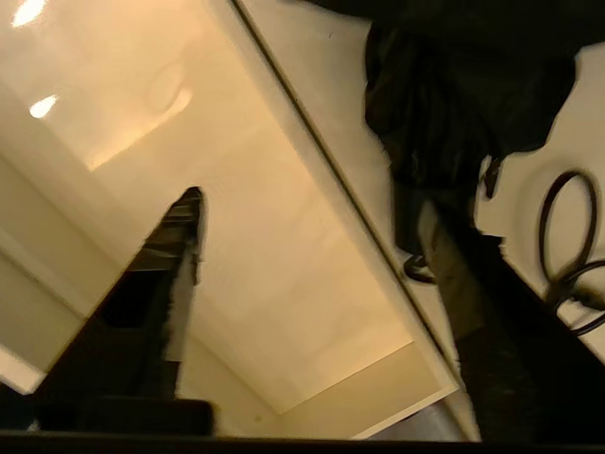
For the spot at (268,176) and the spot at (478,79), whose distance to the camera is larger? Reply in plain English.
The spot at (268,176) is further.
Measure the straight-line distance from the spot at (399,38) to the spot at (36,332). Reply in plain English.
Somewhere around 25 centimeters.
Please report the distance between the lens and the spot at (65,267). Reply in plain English.
Maybe 28 centimeters.
How far back from the lens is the spot at (585,199)? Reply in plain English.
Looks like 25 centimeters.
camera to the spot at (399,38) distance pls
Reply in plain English.
The depth is 15 centimeters.
I'd like to know the distance between the spot at (478,79) and the spot at (268,176). Reply in plain English.
Close to 21 centimeters.
Which is nearer in depth, the spot at (455,134) or the spot at (36,332)? Reply in plain English.
The nearer one is the spot at (455,134).
